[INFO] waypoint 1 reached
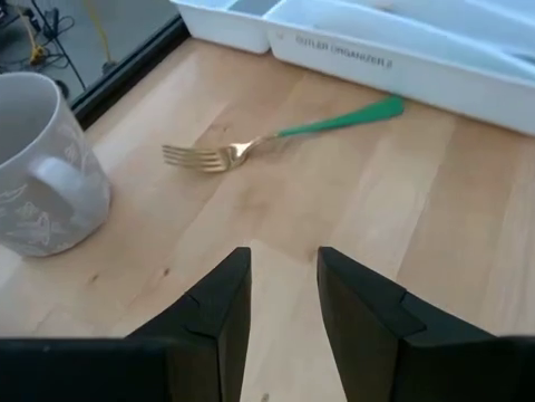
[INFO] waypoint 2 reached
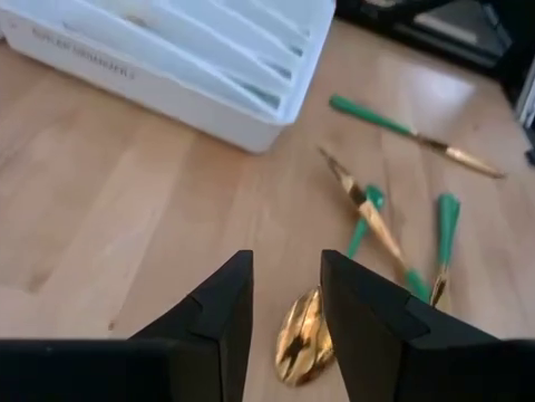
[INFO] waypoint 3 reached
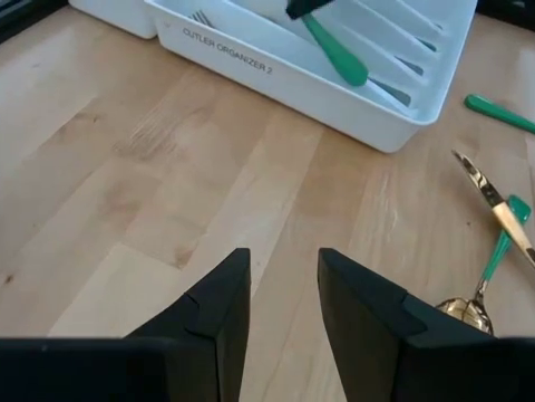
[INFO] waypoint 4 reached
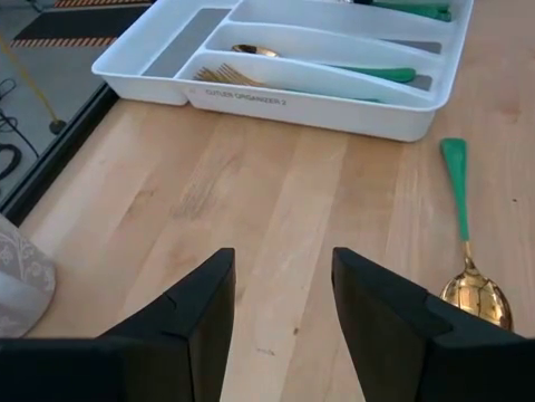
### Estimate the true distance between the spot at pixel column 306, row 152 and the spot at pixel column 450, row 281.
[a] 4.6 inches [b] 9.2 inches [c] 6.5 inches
[c] 6.5 inches

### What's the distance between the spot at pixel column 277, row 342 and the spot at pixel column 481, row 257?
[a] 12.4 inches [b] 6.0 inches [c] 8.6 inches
[b] 6.0 inches

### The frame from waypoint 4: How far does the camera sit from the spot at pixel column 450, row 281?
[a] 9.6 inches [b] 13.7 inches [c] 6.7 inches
[a] 9.6 inches

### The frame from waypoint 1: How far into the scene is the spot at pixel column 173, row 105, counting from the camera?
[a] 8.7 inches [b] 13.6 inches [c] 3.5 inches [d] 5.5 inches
[b] 13.6 inches

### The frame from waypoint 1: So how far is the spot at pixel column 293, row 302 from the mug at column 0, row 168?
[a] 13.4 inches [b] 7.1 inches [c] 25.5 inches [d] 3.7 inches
[b] 7.1 inches

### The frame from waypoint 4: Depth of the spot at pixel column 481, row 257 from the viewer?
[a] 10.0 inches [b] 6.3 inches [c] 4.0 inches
[a] 10.0 inches

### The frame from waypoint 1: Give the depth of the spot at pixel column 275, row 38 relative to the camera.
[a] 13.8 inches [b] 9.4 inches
[a] 13.8 inches

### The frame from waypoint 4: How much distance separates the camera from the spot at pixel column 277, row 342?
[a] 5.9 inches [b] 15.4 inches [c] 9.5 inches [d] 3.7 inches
[c] 9.5 inches

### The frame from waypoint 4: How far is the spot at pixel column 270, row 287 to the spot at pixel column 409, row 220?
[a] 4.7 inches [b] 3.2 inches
[a] 4.7 inches

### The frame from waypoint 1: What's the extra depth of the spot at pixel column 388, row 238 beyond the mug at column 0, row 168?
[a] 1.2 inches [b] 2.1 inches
[b] 2.1 inches

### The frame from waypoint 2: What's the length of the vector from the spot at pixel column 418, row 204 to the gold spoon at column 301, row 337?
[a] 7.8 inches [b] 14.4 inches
[a] 7.8 inches

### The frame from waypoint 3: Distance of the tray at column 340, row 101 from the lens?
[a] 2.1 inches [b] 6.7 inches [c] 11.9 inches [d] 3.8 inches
[c] 11.9 inches

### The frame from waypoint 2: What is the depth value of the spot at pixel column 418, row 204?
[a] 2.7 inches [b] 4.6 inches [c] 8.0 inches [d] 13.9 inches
[d] 13.9 inches

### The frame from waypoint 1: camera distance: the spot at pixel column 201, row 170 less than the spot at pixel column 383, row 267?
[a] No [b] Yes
[a] No

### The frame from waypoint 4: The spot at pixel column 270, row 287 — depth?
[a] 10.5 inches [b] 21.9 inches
[a] 10.5 inches

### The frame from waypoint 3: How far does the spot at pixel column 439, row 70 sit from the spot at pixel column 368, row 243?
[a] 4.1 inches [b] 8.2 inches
[b] 8.2 inches

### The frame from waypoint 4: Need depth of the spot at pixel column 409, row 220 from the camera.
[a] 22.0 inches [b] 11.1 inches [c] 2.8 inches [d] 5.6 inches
[b] 11.1 inches

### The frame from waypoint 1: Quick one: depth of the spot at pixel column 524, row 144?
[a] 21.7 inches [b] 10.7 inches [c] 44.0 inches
[b] 10.7 inches

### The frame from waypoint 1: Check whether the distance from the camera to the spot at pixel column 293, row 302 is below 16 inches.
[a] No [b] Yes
[b] Yes

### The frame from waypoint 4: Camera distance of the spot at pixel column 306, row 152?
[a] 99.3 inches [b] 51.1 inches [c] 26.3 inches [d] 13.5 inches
[d] 13.5 inches

